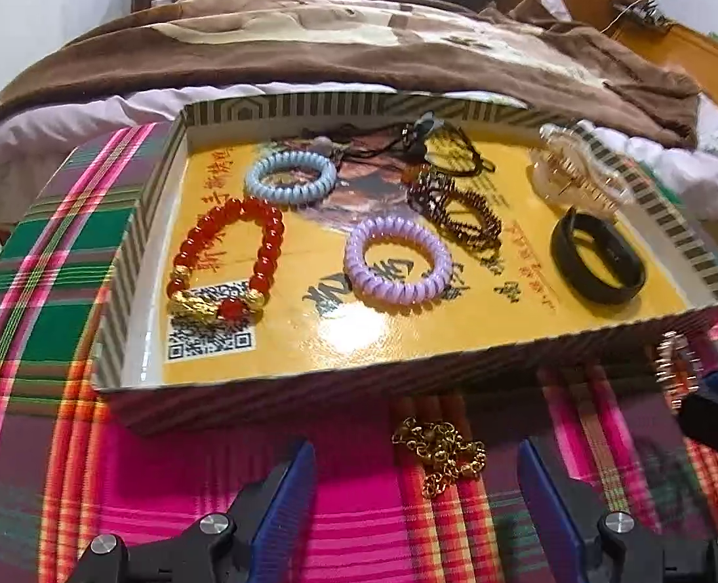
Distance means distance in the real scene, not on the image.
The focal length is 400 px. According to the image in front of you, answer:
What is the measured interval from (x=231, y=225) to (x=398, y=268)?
92 mm

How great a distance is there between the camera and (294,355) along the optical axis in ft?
0.513

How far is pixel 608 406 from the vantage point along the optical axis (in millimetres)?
150

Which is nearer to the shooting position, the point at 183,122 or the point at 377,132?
the point at 183,122

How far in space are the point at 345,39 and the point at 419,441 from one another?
32.06 inches

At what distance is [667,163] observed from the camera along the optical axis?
570mm

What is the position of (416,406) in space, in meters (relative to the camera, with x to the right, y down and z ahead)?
(0.021, 0.043, 0.146)

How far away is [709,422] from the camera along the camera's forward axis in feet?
0.308

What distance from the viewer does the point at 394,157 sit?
268 millimetres

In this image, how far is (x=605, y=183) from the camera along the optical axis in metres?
0.240

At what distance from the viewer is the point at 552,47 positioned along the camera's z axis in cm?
122.6

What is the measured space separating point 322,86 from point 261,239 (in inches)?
15.54

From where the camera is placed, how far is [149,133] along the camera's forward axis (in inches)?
11.64

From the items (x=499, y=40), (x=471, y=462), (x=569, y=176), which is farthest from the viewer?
(x=499, y=40)

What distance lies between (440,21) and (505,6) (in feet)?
4.339

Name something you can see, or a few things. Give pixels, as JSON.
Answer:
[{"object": "gold chain", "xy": [441, 453]}]

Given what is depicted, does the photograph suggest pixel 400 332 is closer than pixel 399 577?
No

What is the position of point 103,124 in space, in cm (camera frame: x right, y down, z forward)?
(-35.0, -23.2, 43.1)
